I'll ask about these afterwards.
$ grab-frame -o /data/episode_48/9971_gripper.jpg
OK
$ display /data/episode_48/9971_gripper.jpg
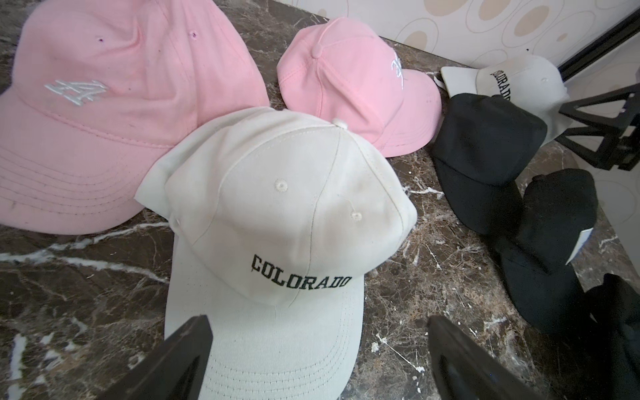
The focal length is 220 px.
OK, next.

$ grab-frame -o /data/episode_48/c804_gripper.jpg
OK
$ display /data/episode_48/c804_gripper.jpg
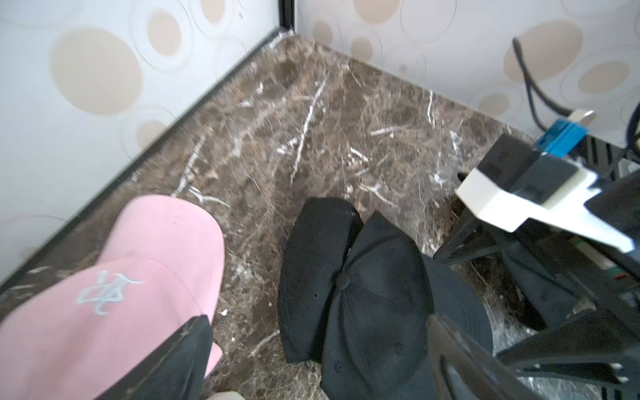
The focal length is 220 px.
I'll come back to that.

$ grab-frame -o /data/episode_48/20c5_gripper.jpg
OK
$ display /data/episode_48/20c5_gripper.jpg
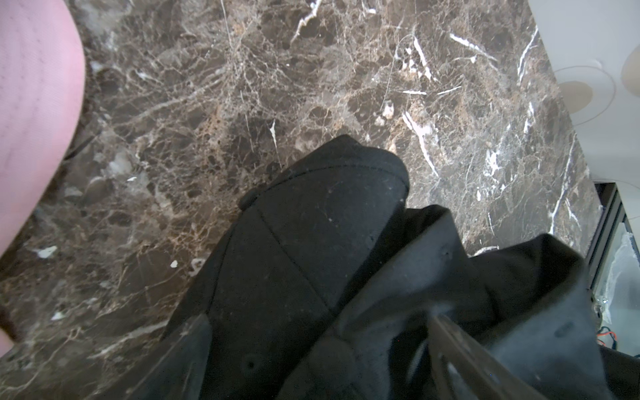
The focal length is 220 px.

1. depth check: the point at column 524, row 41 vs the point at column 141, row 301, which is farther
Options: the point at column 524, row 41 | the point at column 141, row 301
the point at column 524, row 41
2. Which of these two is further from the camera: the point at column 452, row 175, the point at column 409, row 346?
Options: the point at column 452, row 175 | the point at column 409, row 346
the point at column 452, row 175
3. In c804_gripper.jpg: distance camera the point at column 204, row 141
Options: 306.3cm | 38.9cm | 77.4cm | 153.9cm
38.9cm
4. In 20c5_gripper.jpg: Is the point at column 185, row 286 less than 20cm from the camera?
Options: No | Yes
Yes
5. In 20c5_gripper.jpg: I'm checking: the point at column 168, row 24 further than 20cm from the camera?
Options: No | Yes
No
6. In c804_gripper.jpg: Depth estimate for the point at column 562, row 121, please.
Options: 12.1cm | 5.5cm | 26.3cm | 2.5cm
12.1cm
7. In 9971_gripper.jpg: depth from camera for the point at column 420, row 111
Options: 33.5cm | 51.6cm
33.5cm
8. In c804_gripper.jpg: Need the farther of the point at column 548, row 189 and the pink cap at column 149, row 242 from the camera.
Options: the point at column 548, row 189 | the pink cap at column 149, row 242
the pink cap at column 149, row 242
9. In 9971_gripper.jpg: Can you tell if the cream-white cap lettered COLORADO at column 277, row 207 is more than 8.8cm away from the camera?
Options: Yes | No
Yes
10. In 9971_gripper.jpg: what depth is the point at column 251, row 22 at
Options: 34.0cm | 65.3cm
34.0cm
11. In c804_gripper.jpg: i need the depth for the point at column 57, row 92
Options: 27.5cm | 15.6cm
27.5cm
